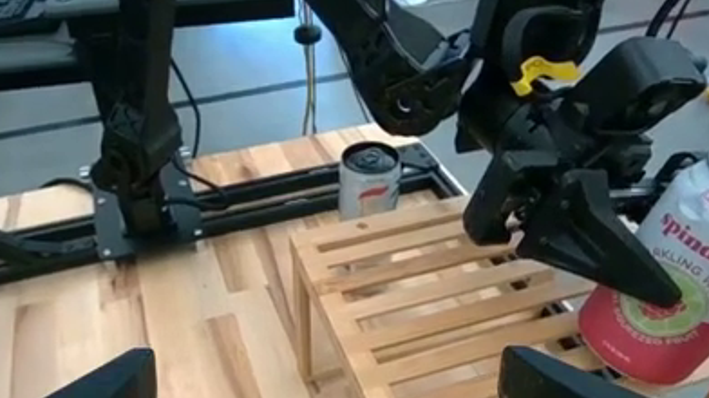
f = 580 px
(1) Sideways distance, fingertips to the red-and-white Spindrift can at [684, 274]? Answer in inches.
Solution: Best guess: 7 inches to the right.
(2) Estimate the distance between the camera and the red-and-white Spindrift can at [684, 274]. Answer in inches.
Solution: About 11 inches.
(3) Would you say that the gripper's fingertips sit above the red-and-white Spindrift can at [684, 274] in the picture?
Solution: No.
